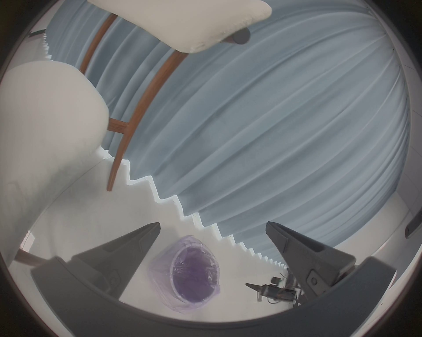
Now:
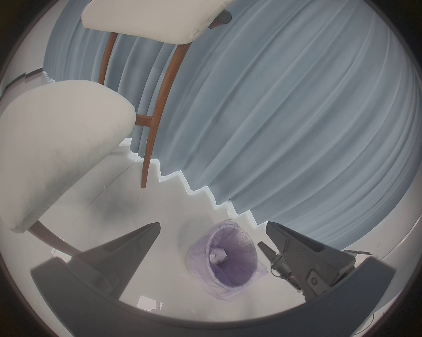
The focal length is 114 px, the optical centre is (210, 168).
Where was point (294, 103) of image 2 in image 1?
[278, 134]
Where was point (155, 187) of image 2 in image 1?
[121, 191]
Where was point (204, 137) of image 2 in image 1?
[181, 148]
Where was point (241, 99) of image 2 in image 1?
[227, 120]
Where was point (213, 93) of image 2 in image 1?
[201, 107]
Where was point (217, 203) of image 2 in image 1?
[185, 214]
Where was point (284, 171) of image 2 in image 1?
[254, 194]
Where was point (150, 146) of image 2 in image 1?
[121, 151]
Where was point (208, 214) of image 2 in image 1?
[174, 224]
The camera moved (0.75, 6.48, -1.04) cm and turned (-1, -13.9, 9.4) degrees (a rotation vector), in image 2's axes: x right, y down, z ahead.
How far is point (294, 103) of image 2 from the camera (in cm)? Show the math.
Same point in image 1: (278, 134)
Lens distortion: too large to triangulate
Depth ≈ 36.5 cm
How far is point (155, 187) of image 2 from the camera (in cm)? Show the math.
Same point in image 1: (121, 191)
Lens distortion: too large to triangulate
Depth ≈ 59.2 cm
